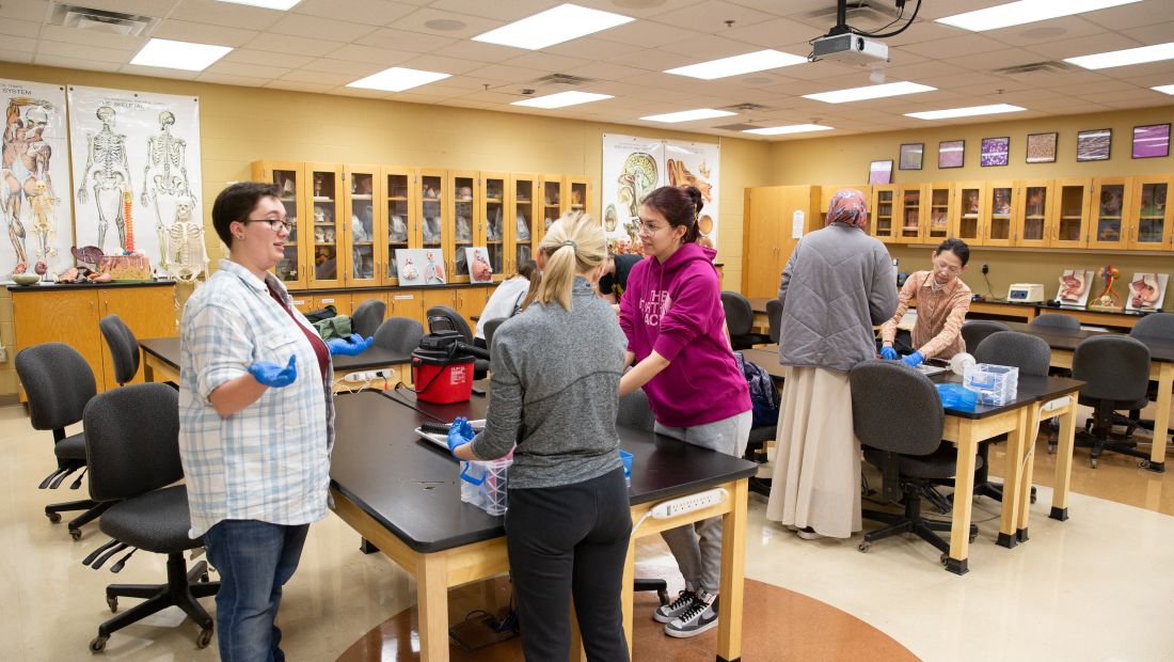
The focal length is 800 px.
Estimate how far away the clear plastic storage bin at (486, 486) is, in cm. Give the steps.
Edges: (493, 460), (493, 516)
Actual size ≈ 14.4 cm
Size in the image = 516 - 460 = 56 px
Depth = focal length * actual size / size in the image = 800 * 14.4 / 56 = 205.7 cm
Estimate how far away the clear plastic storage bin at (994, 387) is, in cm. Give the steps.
Edges: (962, 383), (1018, 383)
Actual size ≈ 25.8 cm
Size in the image = 1018 - 962 = 56 px
Depth = focal length * actual size / size in the image = 800 * 25.8 / 56 = 368.6 cm
